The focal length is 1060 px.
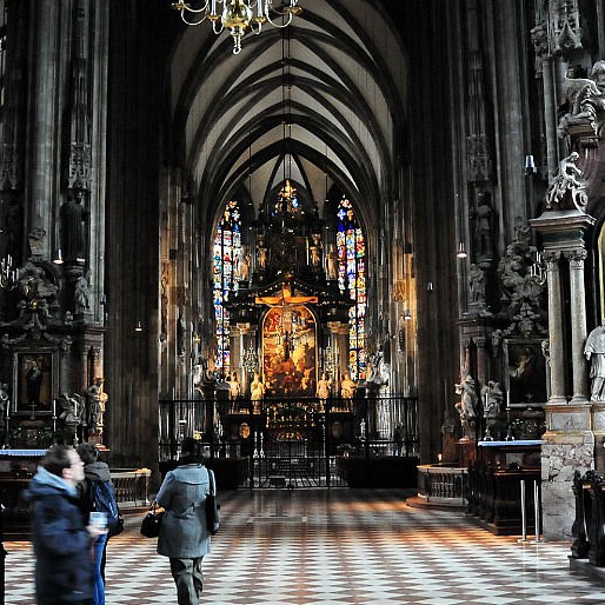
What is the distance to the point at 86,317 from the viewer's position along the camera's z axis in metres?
22.4

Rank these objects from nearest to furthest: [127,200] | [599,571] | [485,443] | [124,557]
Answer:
[599,571], [124,557], [485,443], [127,200]

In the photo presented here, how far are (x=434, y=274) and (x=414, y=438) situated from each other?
220 inches

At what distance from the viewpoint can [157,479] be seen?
96.3 ft

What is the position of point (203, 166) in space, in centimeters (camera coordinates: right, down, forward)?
(-469, -642, 5012)

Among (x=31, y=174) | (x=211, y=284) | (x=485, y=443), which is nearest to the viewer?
(x=485, y=443)

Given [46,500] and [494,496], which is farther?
[494,496]

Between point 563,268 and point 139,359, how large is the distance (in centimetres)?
1877

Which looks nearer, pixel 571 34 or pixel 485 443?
pixel 571 34

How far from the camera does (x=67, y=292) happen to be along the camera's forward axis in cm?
2256

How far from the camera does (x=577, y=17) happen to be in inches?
597

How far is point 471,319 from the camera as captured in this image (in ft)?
75.2

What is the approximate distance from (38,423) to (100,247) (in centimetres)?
458

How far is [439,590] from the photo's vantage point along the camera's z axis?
9.81 metres

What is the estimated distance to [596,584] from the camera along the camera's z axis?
32.4 feet

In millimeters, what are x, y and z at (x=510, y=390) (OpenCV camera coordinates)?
(4233, 1784, 21673)

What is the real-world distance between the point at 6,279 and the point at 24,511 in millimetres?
6998

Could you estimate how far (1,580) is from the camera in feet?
27.1

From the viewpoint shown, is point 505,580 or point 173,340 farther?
point 173,340

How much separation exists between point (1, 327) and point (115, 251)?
8511mm

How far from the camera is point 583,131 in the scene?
48.1 ft

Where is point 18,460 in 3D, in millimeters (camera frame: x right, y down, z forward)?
(-4711, 2619, 17859)

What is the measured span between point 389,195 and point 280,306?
1076 cm
